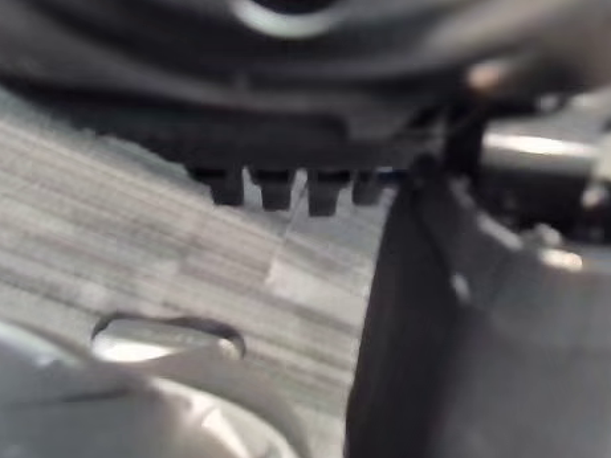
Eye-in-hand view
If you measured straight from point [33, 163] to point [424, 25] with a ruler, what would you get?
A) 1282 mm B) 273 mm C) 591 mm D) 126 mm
C

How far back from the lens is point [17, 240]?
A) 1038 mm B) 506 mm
B

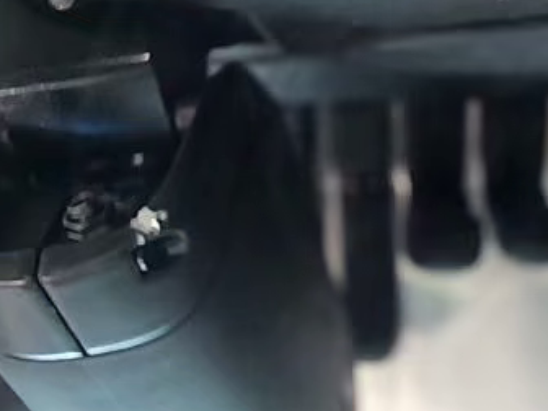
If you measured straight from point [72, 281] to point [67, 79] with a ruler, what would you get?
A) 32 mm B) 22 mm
B

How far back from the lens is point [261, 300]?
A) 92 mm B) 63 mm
B

